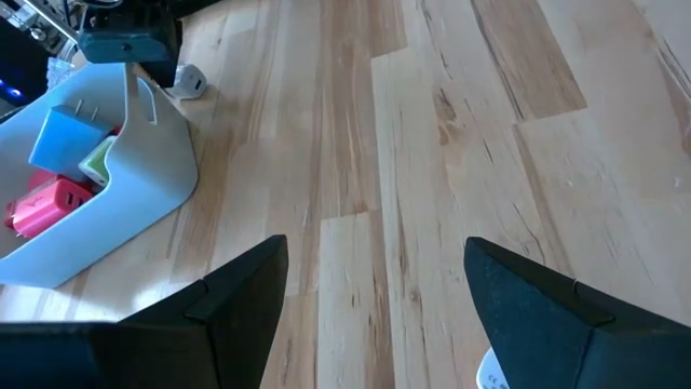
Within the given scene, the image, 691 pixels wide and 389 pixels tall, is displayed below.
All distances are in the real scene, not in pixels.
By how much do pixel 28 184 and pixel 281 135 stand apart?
0.278m

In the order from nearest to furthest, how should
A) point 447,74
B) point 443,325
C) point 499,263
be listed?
point 499,263 → point 443,325 → point 447,74

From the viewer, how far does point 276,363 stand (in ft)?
0.679

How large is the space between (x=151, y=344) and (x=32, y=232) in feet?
1.118

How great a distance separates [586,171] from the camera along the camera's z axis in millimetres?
192

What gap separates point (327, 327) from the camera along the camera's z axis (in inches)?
8.10

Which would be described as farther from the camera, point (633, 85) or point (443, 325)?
point (633, 85)

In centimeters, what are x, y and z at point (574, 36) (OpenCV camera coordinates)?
(15.4, -10.9, 23.5)

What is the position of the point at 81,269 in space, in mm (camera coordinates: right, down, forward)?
(-235, 64, 306)

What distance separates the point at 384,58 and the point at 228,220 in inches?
7.28

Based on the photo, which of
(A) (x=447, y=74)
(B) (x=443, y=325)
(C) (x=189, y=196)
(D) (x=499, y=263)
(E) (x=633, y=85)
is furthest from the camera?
(C) (x=189, y=196)

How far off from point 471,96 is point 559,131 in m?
0.062

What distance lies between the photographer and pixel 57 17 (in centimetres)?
38.8

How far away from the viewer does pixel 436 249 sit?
204mm

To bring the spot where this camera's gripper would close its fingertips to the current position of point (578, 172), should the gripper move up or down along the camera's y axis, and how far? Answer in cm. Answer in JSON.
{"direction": "up", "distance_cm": 3.3}

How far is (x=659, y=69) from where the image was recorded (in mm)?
203

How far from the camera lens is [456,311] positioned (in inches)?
7.26

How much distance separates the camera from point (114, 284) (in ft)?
0.946

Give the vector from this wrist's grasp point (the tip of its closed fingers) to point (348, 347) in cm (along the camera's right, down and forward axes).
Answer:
(-1.0, 6.5, 8.7)

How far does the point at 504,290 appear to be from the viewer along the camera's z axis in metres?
0.085

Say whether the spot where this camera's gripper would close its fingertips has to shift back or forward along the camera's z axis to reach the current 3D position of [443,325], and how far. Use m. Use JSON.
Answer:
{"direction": "forward", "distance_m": 0.074}

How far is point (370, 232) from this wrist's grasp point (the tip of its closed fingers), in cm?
11.5

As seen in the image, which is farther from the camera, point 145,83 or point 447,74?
point 145,83

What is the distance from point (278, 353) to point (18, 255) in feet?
0.751

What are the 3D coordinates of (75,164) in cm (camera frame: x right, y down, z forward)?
(-25.3, -3.0, 32.1)

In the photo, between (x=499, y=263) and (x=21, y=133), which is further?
(x=21, y=133)

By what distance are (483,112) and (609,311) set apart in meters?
0.194
